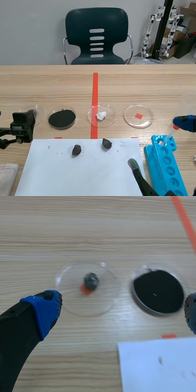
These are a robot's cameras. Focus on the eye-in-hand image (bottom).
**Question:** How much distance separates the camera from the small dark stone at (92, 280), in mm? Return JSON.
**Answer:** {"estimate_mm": 216}

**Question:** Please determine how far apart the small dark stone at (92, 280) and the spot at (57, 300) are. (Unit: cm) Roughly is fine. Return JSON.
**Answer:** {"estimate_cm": 11}

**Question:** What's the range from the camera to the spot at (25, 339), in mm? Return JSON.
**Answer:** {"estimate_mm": 84}

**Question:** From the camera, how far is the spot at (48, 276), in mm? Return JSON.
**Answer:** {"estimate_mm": 241}

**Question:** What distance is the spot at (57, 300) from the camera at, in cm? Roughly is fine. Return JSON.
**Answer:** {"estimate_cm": 11}

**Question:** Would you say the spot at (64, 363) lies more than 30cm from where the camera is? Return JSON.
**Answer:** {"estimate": false}

